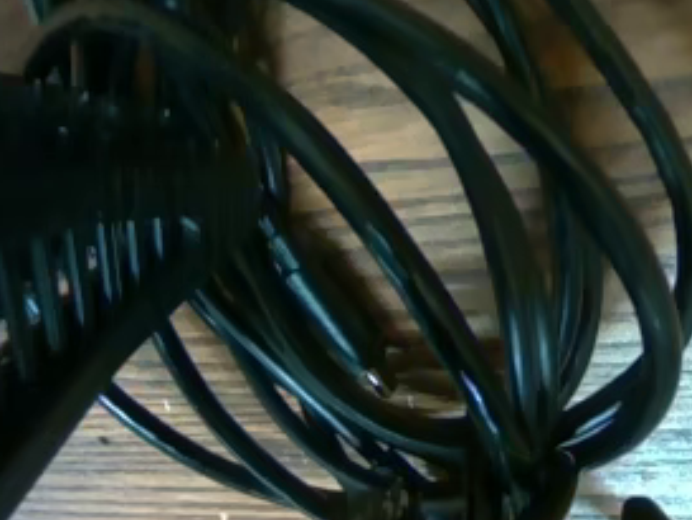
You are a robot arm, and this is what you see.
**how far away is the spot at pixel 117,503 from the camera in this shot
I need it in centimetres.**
21.6 centimetres.

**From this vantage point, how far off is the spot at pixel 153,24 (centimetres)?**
12.0 centimetres.

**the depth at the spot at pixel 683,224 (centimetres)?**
11.9 centimetres.

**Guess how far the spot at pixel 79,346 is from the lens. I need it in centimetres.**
11.6 centimetres.

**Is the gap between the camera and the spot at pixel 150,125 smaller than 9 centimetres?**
No.

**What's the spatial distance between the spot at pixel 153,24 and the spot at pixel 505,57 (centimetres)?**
5.1 centimetres.

